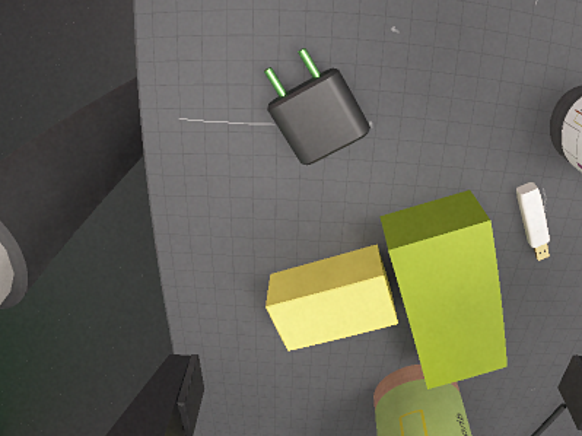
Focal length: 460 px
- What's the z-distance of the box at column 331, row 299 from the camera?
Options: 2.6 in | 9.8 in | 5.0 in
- 9.8 in
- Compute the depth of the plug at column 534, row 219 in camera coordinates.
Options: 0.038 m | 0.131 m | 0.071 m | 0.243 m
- 0.243 m
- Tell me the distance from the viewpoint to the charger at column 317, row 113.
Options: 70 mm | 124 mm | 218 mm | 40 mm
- 218 mm
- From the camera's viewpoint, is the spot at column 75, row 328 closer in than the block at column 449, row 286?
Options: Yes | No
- No
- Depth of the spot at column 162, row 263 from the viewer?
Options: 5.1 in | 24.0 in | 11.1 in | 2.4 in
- 11.1 in
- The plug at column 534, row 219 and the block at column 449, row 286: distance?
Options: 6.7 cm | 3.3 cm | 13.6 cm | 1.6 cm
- 6.7 cm
